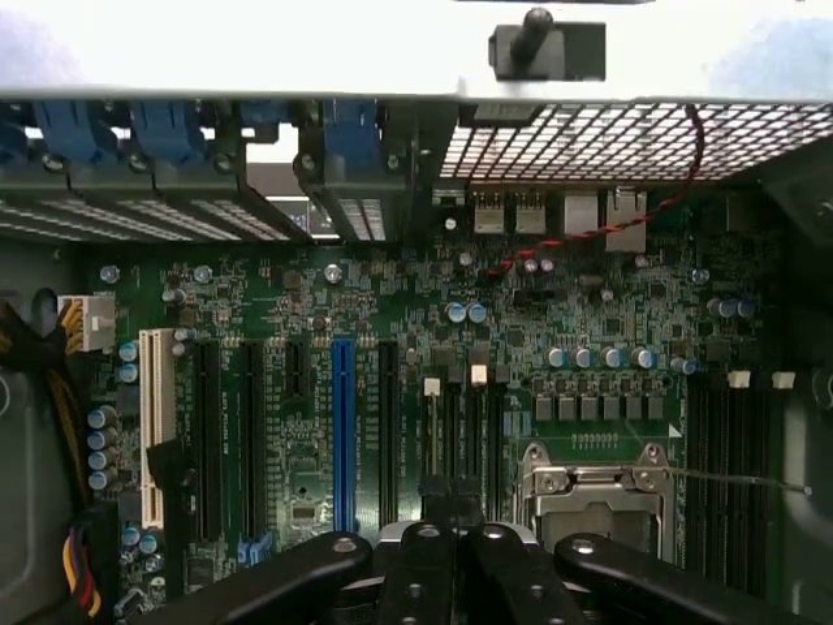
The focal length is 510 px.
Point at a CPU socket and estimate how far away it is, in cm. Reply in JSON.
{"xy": [599, 490], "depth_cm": 23.5}
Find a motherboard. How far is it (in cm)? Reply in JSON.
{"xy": [260, 326], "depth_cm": 23.4}
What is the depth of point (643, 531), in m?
0.24
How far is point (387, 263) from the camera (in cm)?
23.5
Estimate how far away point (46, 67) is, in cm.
8.1
